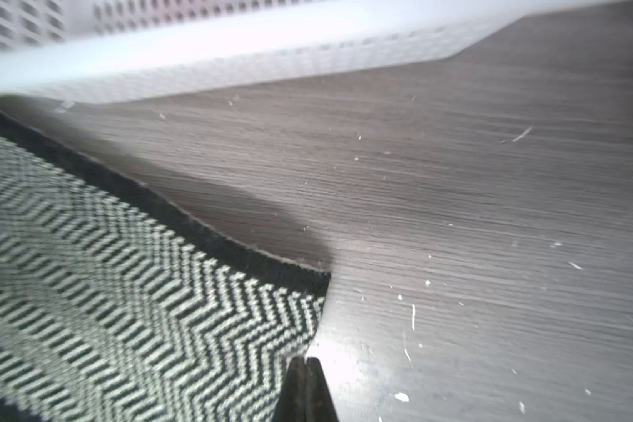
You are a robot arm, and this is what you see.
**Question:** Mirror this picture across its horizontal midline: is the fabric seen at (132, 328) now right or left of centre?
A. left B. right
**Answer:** A

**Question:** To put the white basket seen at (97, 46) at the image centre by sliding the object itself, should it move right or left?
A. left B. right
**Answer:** B

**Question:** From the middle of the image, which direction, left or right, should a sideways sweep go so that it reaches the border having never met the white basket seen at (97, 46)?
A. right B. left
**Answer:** A

